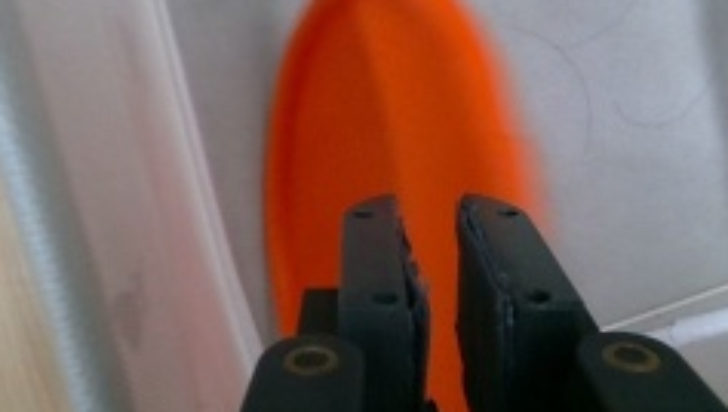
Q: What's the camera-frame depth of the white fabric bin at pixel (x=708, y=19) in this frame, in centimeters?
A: 27.2
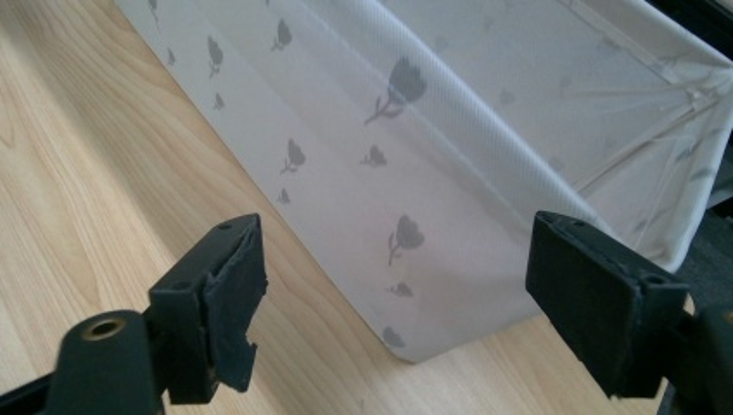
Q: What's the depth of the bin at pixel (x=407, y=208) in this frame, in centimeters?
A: 19.0
